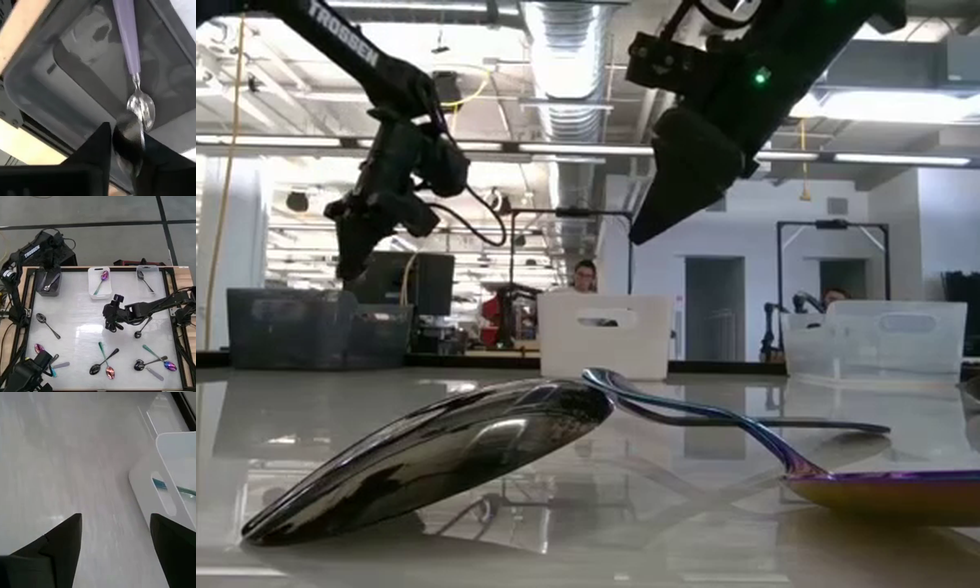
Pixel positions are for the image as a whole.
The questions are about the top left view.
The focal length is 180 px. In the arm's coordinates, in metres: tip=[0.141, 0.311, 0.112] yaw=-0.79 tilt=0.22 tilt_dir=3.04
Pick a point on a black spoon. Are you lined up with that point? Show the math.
Black spoon: at (129, 139)
Where the gripper would land: (126, 68)
Error right in the picture ≈ 0.008 m
Error up in the picture ≈ 0.011 m (measured parallel to the ground, though from here the point appears below the landing spot)
Picture right, in the arm's axes = (cos(yaw), sin(yaw)) = (cos(-0.79), sin(-0.79)) = (0.704, -0.710)
Picture up, in the arm's axes = (-sin(yaw), cos(yaw)) = (0.710, 0.704)
Move = error right × picture right + error up × picture up = 0.008 × (0.704, -0.710) + 0.011 × (0.710, 0.704) = (0.013, 0.002) m
Target = tip + move = (0.141, 0.311) + (0.013, 0.002) = (0.154, 0.313) m
Distance to move = √(0.013² + 0.002²) = 0.013 m
Lined up (within 0.02 m)? 0.013 < 0.02, so yes
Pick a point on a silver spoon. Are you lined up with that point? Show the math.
Silver spoon: at (141, 105)
Where the gripper would land: (126, 68)
Error right in the picture ≈ 0.024 m
Error up in the picture ≈ -0.051 m
Picture right, in the arm's axes = (cos(yaw), sin(yaw)) = (cos(-0.79), sin(-0.79)) = (0.704, -0.710)
Picture up, in the arm's axes = (-sin(yaw), cos(yaw)) = (0.710, 0.704)
Move = error right × picture right + error up × picture up = 0.024 × (0.704, -0.710) + (-0.051) × (0.710, 0.704) = (-0.019, -0.053) m
Target = tip + move = (0.141, 0.311) + (-0.019, -0.053) = (0.122, 0.258) m
Distance to move = √((-0.019)² + (-0.053)²) = 0.056 m
Lined up (within 0.02 m)? 0.056 ≥ 0.02, so no
